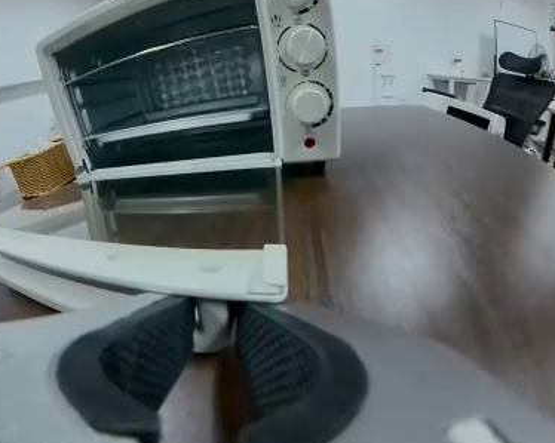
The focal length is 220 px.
Question: Tell me the distance between the camera and point (261, 222).
Answer: 8.7 inches

Question: Where along the depth axis is point (356, 71), counting from the camera?
Answer: 118.2 inches

Question: What's the distance to point (30, 52) from the camera position?
Answer: 42.1 inches

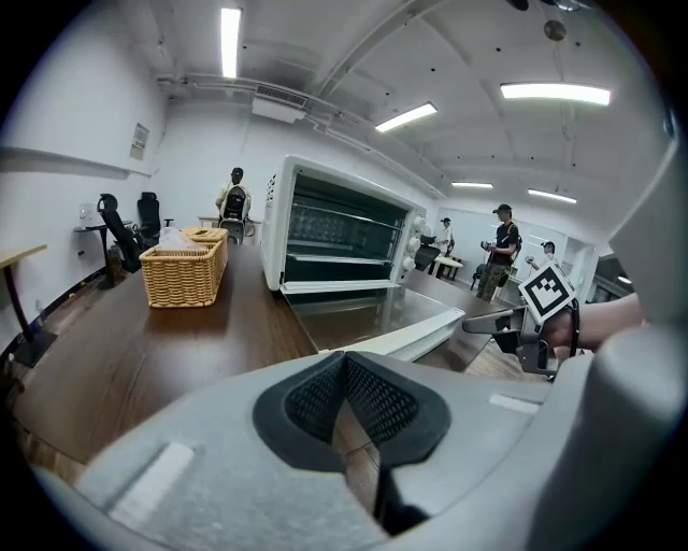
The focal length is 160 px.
Question: Tell me the distance between the camera and point (367, 127).
Answer: 121.8 inches

Question: Where along the depth axis is point (409, 339), counting from the camera?
Answer: 6.7 inches

Question: What's the distance to point (216, 376) from the camera position?
Answer: 5.3 inches

